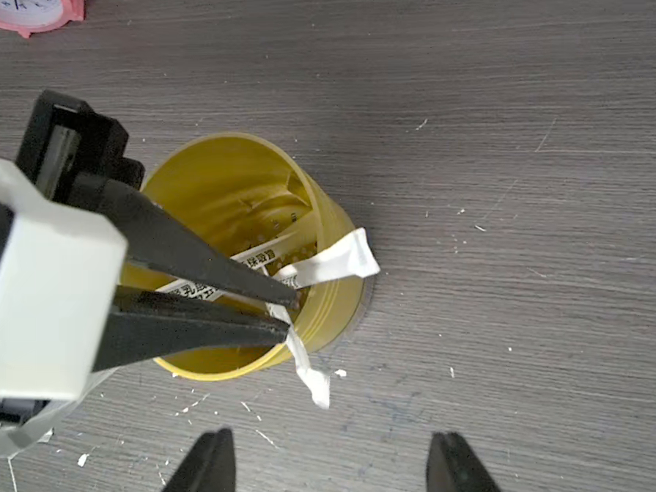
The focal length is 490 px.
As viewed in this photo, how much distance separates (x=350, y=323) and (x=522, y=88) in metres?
0.216

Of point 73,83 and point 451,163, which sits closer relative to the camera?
point 451,163

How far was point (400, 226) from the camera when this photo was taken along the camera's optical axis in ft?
1.259

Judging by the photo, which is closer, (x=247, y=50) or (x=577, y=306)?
(x=577, y=306)

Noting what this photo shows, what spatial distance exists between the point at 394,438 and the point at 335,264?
0.586 feet

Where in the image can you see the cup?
(240, 188)

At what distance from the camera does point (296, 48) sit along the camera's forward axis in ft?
1.404

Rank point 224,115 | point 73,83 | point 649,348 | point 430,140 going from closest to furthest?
point 649,348 < point 430,140 < point 224,115 < point 73,83

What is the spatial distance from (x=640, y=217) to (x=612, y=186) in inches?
1.02

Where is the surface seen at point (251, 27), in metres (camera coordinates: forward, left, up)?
(0.444, 0.073, 0.193)

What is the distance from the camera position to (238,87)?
1.442ft

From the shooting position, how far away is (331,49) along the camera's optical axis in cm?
41.8

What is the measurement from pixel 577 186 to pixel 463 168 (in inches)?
3.19

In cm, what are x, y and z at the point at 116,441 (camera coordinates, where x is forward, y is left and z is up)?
(43.3, 17.2, -14.5)

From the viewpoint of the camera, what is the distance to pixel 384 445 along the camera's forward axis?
0.371m

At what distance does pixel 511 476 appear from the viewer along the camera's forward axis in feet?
1.135

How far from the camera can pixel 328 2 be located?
1.393 feet

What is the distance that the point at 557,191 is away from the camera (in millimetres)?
354
